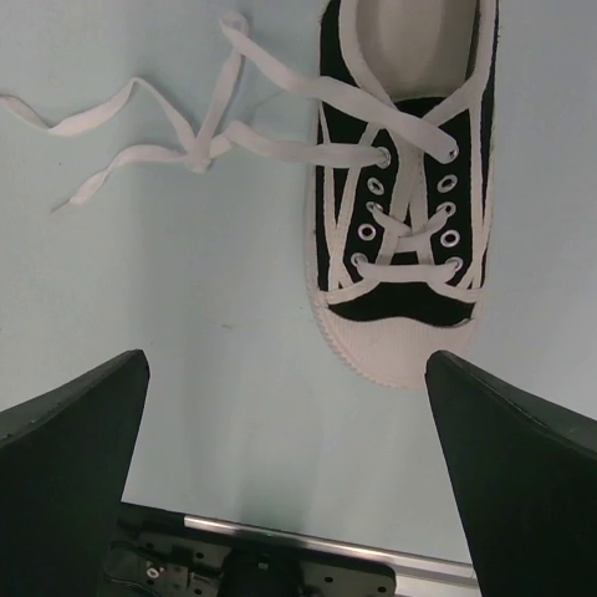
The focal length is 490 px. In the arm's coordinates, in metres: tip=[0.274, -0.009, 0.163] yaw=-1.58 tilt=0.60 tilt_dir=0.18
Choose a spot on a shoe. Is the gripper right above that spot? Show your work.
Shoe: pixel (398, 220)
Going straight down, the gripper lands at: (316, 269)
Error right in the picture ≈ 0.040 m
Error up in the picture ≈ 0.029 m
Picture right, in the arm's axes = (cos(yaw), sin(yaw)) = (cos(-1.58), sin(-1.58)) = (-0.009, -1.000)
Picture up, in the arm's axes = (-sin(yaw), cos(yaw)) = (1.000, -0.009)
Move = error right × picture right + error up × picture up = 0.040 × (-0.009, -1.000) + 0.029 × (1.000, -0.009) = (0.029, -0.040) m
New position = tip + move = (0.274, -0.009) + (0.029, -0.040) = (0.303, -0.049) m
Length of the move = √(0.029² + (-0.040)²) = 0.049 m
Lined up (within 0.02 m)? 0.049 ≥ 0.02, so no
